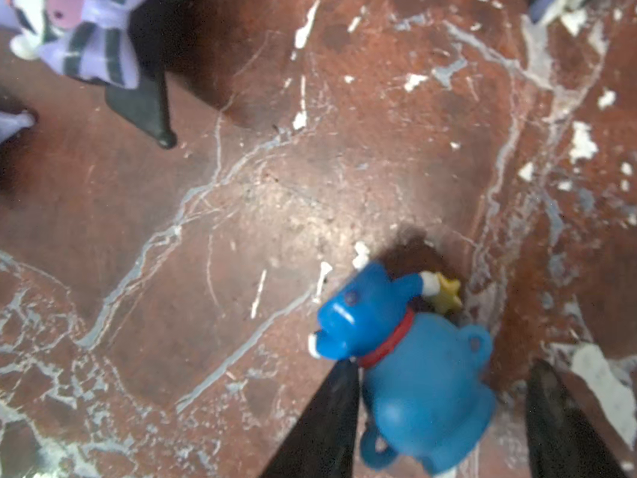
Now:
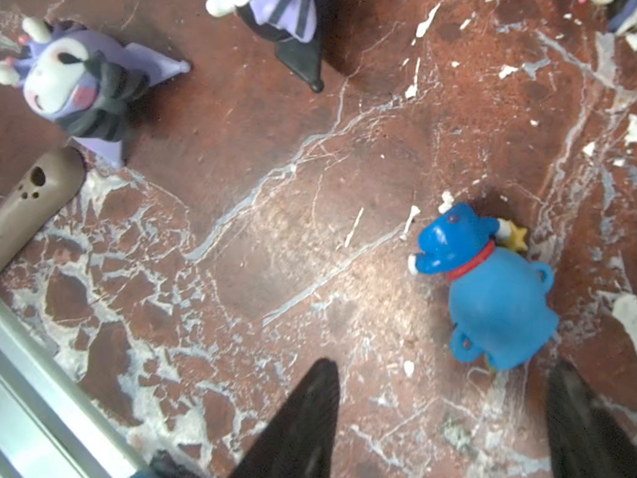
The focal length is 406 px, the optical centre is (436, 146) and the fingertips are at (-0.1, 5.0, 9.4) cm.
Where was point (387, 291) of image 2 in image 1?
[307, 364]
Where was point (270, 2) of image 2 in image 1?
[61, 46]
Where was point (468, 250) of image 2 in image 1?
[379, 329]
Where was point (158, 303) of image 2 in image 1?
[60, 397]
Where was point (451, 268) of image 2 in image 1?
[361, 353]
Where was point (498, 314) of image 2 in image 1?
[418, 412]
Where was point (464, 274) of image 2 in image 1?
[377, 361]
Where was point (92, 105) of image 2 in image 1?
out of view
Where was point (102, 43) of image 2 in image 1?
out of view
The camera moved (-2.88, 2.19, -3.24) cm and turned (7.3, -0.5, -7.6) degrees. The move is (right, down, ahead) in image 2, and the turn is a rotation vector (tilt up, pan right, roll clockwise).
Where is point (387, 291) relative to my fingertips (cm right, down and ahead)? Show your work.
Same point in image 1: (307, 364)
Lens distortion: small
Corrected for the turn = (307, 364) rotated by (-7.3, 0.5, 7.6) degrees = (267, 414)
Parallax in y = 414 - 291 = 123 px
Pixels from centre = 414 - 146 = 268 px
Depth = (focal length · move down - pixels from centre · move ahead) / parallax = (406 · 2.19 - 268 · (-3.24)) / 123 = (889.14 - (-868.32)) / 123 = 1757.46 / 123 = 14.3 cm
Right of the camera ≈ -1.7 cm
Down from the camera ≈ 4.8 cm
From the fingertips = (right, down, depth) - fingertips = (-1.7, 4.8, 14.3) - (-0.1, 5.0, 9.4) = (-1.6, -0.2, 4.9) cm
Between the fingers? no
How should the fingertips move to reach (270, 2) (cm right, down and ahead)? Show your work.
Same point in image 1: (61, 46)
Lens distortion: small
Corrected for the turn = (61, 46) rotated by (-7.3, 0.5, 7.6) degrees = (91, 54)
Parallax in x = 91 - 270 = -179 px
Pixels from centre = 91 - 436 = -345 px
Depth = (focal length · move right - pixels from centre · move ahead) / parallax = (406 · (-2.88) - (-345) · (-3.24)) / (-179) = (-1169.28 - 1117.8) / (-179) = -2287.08 / (-179) = 12.8 cm
Right of the camera ≈ -5.2 cm
Down from the camera ≈ -4.3 cm
From the fingertips = (right, down, depth) - fingertips = (-5.2, -4.3, 12.8) - (-0.1, 5.0, 9.4) = (-5.1, -9.3, 3.4) cm
Between the fingers? no
